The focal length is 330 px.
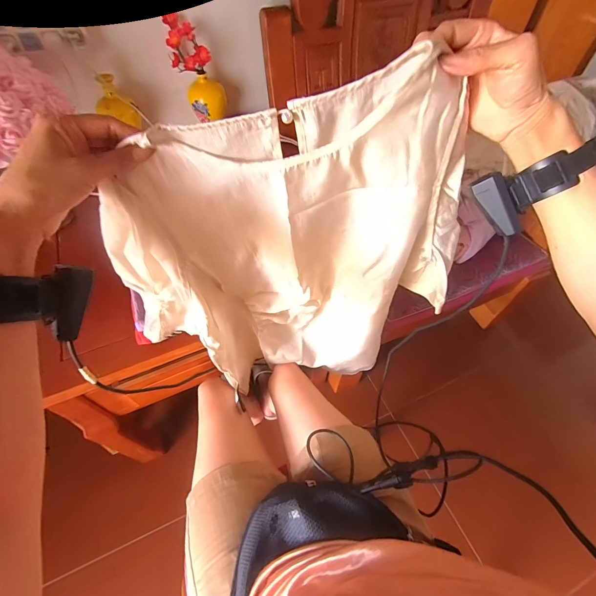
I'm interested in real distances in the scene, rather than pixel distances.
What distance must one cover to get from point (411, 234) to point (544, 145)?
0.509 ft

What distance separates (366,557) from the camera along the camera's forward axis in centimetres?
36.5

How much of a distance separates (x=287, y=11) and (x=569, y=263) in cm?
86.5

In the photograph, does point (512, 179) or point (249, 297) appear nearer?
point (512, 179)

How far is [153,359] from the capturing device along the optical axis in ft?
2.209

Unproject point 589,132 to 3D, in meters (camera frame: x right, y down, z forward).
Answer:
(0.759, -0.431, 0.846)

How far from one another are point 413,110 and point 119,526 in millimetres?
1248

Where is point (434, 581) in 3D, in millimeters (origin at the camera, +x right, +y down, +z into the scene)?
(121, 251, 289)

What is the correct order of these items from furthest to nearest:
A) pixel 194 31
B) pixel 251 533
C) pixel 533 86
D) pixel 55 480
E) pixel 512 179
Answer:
1. pixel 55 480
2. pixel 194 31
3. pixel 251 533
4. pixel 512 179
5. pixel 533 86

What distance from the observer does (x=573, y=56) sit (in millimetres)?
1353

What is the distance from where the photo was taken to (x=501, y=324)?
4.439 ft

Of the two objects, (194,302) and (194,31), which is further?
(194,31)

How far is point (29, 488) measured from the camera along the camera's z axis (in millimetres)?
250

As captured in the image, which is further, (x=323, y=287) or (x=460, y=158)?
(x=323, y=287)

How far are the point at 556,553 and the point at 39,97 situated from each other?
1.752 m

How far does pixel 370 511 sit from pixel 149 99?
1.033 meters

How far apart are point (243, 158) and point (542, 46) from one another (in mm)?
1866

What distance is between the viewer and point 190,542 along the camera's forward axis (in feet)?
1.631

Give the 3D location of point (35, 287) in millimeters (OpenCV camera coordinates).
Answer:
(-217, -9, 270)

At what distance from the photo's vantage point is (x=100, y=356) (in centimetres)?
59.9

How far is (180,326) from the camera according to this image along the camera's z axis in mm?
574

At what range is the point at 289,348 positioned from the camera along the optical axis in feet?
2.197

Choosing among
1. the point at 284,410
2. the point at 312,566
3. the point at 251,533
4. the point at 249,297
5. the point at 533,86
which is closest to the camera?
the point at 533,86
